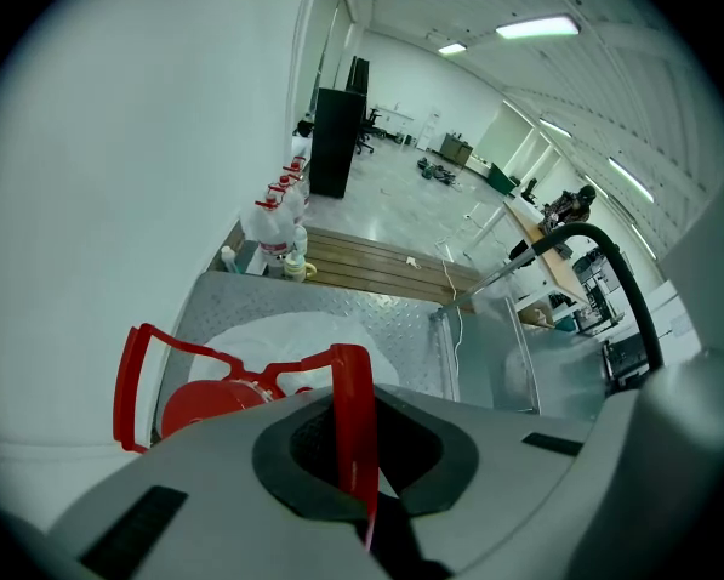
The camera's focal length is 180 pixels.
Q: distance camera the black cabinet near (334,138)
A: 1.40 metres
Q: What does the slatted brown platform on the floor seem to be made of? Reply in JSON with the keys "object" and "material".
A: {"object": "slatted brown platform", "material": "wood"}
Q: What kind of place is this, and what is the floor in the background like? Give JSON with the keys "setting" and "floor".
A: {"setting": "large indoor room, like a workshop or lab", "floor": "smooth, shiny, light grey"}
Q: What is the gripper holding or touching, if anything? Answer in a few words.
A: A red plastic handle
